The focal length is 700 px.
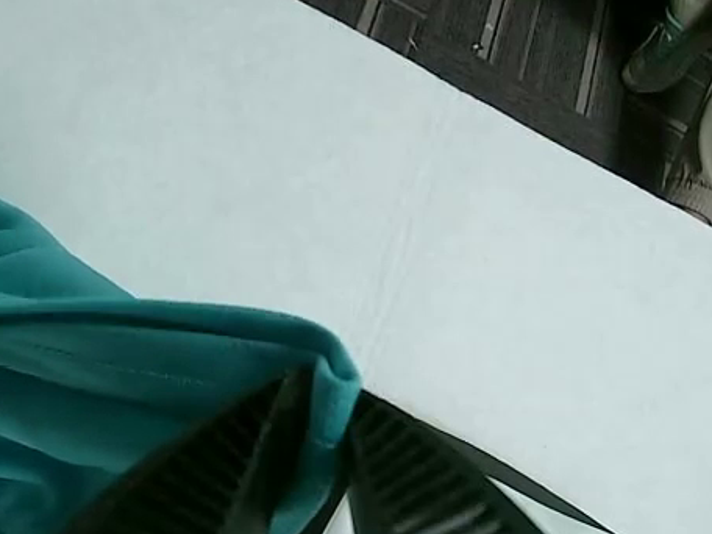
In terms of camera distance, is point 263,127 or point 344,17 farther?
point 344,17

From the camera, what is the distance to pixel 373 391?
0.33 meters

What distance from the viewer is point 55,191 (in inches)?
11.89

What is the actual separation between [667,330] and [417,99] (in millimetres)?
190

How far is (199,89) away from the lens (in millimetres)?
340

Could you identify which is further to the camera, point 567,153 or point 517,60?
point 517,60

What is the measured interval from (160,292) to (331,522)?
4.77 inches

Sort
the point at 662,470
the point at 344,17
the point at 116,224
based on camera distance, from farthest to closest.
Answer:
the point at 344,17
the point at 662,470
the point at 116,224

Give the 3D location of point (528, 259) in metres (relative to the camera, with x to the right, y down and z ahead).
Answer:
(0.092, -0.004, 0.377)

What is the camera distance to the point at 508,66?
141.1 centimetres

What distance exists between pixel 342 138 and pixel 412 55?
3.427 ft

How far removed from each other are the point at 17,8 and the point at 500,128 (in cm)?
24.7

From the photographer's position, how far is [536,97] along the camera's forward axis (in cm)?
141.1

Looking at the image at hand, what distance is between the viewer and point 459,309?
0.35 m

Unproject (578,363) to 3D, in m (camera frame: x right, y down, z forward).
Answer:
(0.117, 0.050, 0.368)

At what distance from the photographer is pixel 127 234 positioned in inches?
12.10

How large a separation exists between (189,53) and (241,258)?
10.5 centimetres

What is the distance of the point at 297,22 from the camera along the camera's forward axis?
0.37 metres

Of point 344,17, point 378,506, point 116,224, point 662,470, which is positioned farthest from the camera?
point 344,17

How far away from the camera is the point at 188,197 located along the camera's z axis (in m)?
0.32

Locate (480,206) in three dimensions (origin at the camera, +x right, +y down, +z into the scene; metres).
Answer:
(0.066, -0.032, 0.377)

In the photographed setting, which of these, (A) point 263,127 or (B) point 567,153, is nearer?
(A) point 263,127

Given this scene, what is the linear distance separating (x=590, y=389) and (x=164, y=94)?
259 mm
